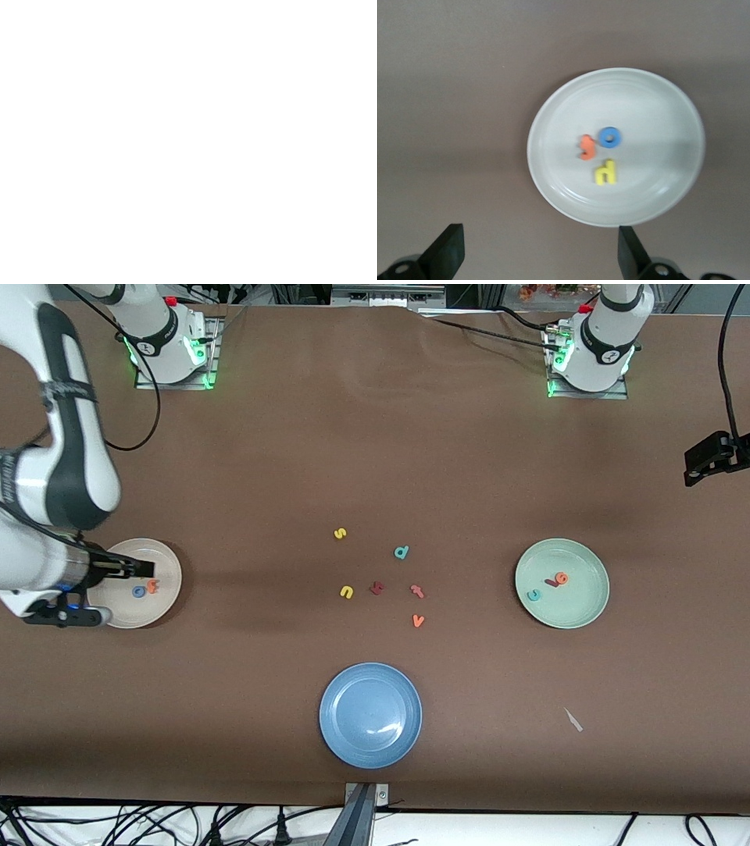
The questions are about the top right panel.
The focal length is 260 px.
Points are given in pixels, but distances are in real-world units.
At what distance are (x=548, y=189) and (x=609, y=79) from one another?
150mm

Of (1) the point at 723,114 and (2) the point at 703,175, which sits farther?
(2) the point at 703,175

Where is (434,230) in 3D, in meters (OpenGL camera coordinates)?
(-0.188, -0.132, -0.381)

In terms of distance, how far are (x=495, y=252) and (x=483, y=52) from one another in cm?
28.4

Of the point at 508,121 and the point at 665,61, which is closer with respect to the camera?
the point at 665,61

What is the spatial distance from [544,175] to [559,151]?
0.115 feet

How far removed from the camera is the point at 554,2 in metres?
0.267

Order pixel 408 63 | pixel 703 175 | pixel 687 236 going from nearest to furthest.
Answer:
1. pixel 408 63
2. pixel 703 175
3. pixel 687 236

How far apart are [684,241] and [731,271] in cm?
9.1

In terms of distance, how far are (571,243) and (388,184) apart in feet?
0.876

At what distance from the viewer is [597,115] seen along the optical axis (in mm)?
303

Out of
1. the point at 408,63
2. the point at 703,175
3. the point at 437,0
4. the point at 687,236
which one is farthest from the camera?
the point at 687,236

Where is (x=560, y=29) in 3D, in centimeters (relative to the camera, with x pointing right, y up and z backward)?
(-0.3, 11.8, -27.5)

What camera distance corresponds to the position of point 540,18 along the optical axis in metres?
0.272

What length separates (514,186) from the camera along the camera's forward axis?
0.348 meters

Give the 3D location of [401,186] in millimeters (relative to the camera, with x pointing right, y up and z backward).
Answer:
(-222, -64, -356)

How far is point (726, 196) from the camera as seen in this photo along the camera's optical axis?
1.117ft

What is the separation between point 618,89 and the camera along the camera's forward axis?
288 millimetres

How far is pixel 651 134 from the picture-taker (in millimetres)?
309

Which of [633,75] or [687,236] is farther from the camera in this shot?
[687,236]

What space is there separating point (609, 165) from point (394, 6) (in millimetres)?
297

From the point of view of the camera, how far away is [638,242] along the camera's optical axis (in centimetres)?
12.9

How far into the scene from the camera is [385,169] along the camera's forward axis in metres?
0.346
